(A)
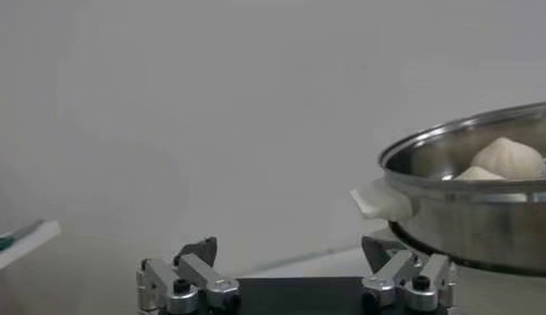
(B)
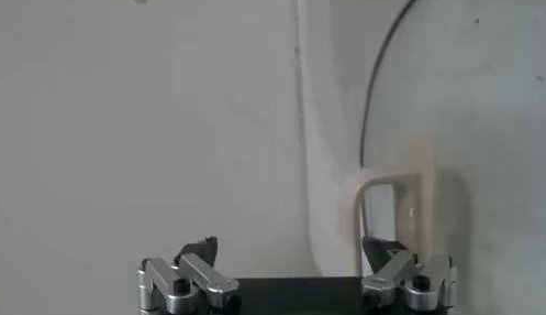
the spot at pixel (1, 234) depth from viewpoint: 23 in
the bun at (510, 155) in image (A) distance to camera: 16 in
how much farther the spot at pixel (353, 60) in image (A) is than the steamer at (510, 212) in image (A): 15 in
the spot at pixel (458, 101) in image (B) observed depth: 8 in
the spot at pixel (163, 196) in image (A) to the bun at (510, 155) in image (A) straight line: 22 in
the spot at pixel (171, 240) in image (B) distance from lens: 24 in
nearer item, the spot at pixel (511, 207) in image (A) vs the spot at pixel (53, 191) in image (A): the spot at pixel (511, 207) in image (A)
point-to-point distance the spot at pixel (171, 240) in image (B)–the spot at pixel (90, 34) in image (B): 14 in
